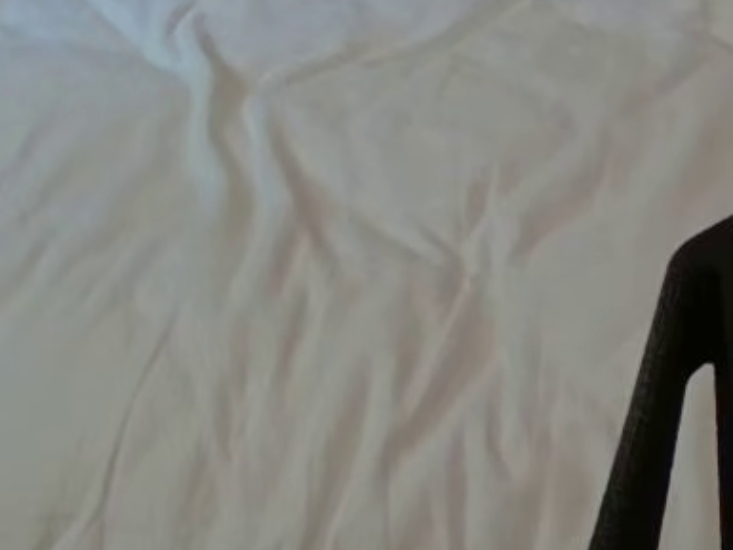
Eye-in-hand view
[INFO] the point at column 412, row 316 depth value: 0.51 meters
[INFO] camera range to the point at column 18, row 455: 0.50 meters
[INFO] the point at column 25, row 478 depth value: 0.50 meters
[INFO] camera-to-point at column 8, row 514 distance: 0.49 meters
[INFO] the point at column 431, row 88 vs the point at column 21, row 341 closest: the point at column 21, row 341
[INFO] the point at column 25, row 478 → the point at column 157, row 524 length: 0.06 meters
